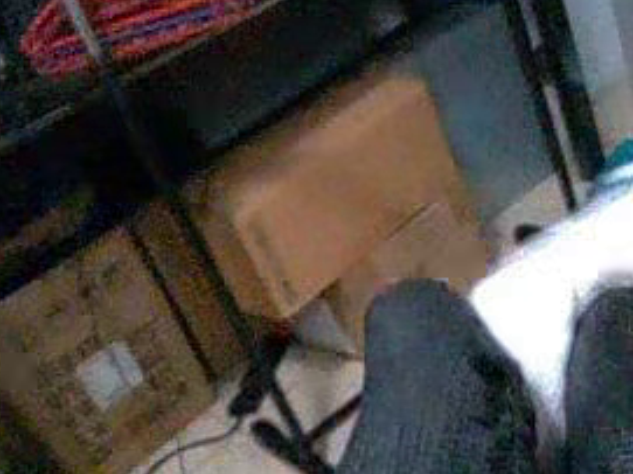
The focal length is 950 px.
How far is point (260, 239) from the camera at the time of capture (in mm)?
1439

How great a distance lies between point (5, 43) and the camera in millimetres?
1435

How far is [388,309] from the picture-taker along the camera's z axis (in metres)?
0.090

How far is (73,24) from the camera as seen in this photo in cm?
117.9

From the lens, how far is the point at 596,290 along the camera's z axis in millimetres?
90

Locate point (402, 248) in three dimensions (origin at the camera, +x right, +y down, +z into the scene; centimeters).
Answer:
(14.7, 1.9, 157.9)

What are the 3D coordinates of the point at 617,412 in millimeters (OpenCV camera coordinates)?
(22, 13, 68)

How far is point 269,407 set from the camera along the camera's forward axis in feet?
5.376

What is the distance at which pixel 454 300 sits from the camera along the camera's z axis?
8.8 centimetres

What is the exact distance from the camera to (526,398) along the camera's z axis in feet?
0.247

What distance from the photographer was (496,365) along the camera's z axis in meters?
0.076
